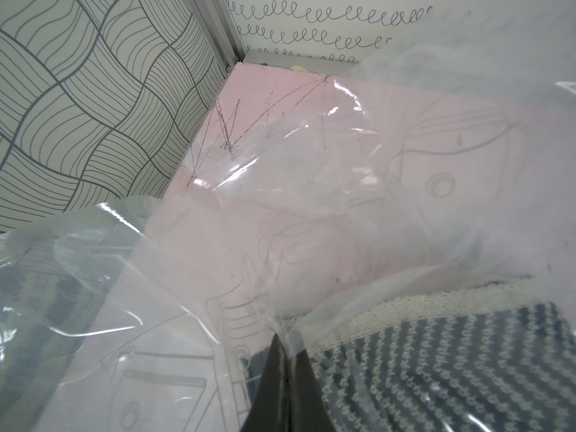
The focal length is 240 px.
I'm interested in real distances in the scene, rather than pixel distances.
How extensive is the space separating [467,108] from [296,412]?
27.8cm

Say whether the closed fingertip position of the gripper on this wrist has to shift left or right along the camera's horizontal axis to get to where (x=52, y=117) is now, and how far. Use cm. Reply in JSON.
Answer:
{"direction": "left", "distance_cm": 20.4}

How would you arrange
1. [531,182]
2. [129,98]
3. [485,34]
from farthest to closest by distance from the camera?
[129,98] → [485,34] → [531,182]

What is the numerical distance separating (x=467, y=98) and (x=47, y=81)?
376 mm

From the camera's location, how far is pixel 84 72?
0.22 metres

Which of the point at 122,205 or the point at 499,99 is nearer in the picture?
the point at 499,99

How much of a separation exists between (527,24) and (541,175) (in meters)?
0.12

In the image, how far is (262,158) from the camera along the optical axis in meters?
0.26

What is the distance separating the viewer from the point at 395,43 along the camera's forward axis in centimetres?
25.8

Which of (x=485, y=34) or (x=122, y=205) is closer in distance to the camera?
(x=485, y=34)

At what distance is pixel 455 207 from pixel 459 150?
0.05m

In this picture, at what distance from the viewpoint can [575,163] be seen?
0.637 feet

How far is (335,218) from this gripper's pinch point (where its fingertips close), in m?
0.14

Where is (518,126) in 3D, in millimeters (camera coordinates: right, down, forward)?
(205, -75, 214)

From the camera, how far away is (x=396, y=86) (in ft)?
0.84

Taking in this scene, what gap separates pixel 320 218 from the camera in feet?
0.74

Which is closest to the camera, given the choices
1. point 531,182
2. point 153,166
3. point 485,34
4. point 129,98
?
point 531,182

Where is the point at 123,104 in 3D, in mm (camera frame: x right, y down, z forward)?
(-175, -111, 256)

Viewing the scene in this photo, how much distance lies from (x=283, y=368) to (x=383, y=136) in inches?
8.75

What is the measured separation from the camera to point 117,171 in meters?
0.27

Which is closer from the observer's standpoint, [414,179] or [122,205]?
[414,179]

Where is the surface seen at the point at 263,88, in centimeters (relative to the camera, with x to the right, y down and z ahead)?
(-3.0, -14.6, 29.4)

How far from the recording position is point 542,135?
0.679 feet

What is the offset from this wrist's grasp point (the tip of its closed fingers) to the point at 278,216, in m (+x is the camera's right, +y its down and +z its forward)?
(-0.010, -0.048, 0.139)

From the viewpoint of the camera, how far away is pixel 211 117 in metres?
0.30
